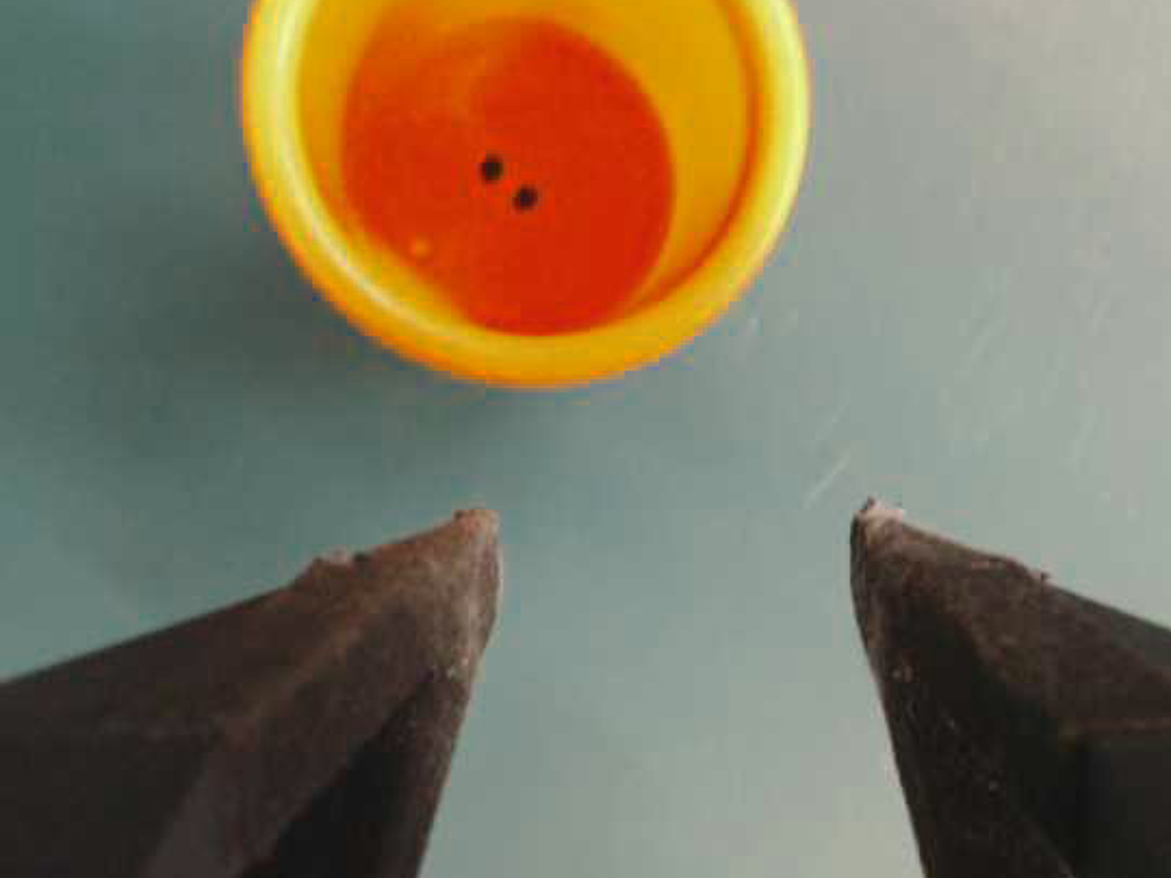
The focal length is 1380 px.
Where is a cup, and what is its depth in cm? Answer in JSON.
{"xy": [523, 174], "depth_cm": 22.0}
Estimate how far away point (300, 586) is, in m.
0.130
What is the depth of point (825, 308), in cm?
23.4
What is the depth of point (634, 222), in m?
0.221
